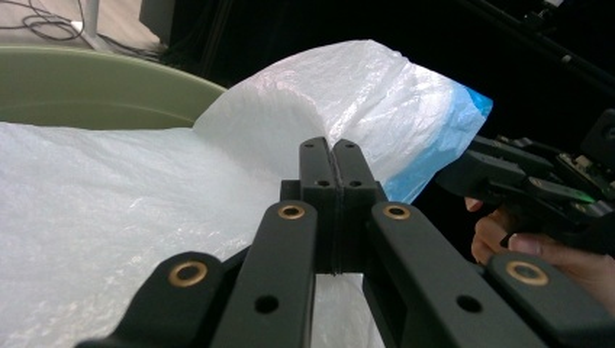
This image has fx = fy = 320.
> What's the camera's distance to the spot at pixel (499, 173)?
Along the camera's viewing axis, the spot at pixel (499, 173) is 18.2 centimetres out.
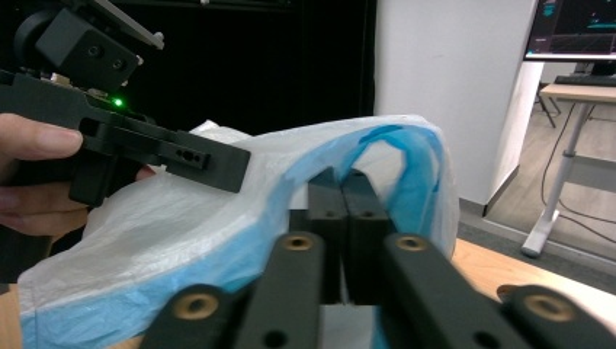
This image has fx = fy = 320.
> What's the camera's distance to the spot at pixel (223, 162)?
Along the camera's viewing axis, the spot at pixel (223, 162) is 15.7 centimetres out.
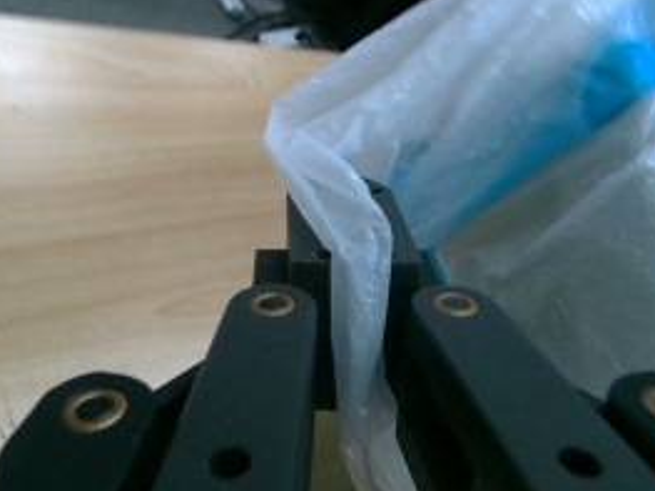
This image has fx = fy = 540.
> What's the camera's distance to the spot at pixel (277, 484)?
Along the camera's viewing axis, the spot at pixel (277, 484) is 4.9 centimetres out.
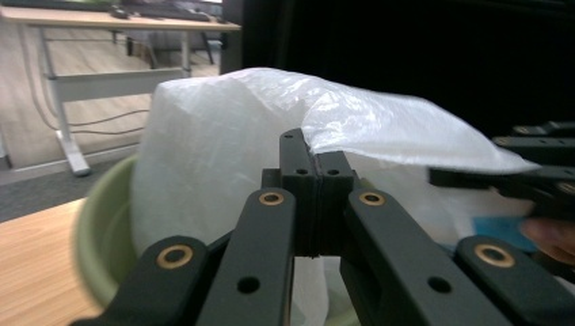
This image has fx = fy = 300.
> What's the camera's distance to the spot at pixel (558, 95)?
Along the camera's viewing axis, the spot at pixel (558, 95) is 88.6 centimetres out.
